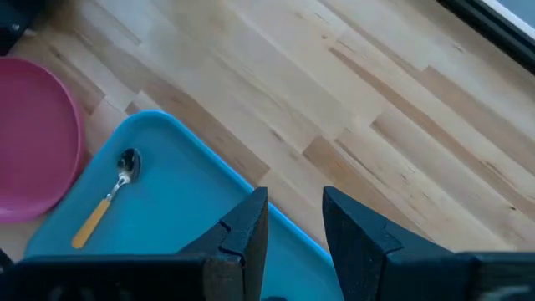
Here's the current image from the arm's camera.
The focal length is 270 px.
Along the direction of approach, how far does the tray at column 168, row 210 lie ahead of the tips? 25.7 centimetres.
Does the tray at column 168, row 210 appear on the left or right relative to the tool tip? Left.
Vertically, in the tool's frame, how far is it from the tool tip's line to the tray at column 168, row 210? Down 17.3 centimetres.
